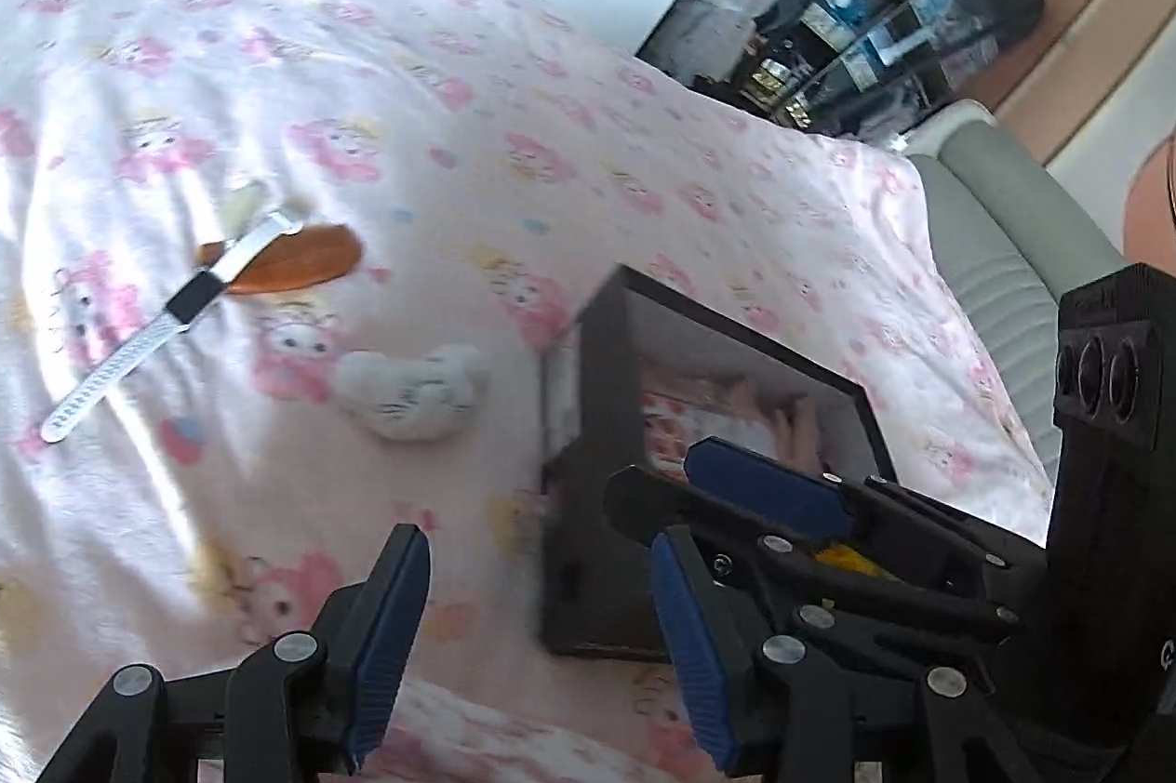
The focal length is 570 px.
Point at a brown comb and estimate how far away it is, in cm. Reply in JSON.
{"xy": [314, 255], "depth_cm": 37.8}
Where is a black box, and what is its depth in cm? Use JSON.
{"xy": [588, 599], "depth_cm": 29.6}
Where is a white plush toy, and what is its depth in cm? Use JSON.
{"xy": [428, 397], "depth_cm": 33.0}
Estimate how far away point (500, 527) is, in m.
0.34
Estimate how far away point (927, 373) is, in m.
0.74
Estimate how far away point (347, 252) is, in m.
0.39
